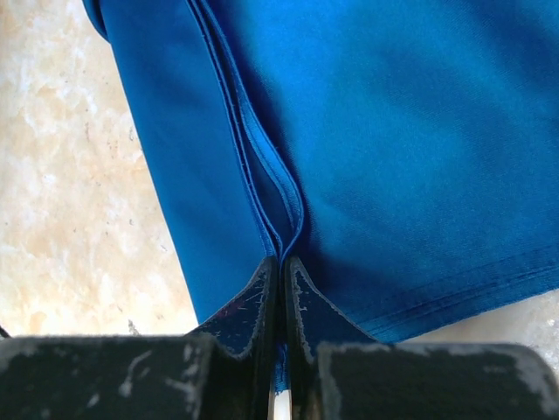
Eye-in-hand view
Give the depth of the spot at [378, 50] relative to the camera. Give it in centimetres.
Maybe 13.1 centimetres.
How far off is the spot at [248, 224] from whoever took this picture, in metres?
0.162 metres from the camera.
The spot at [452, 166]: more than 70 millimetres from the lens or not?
yes
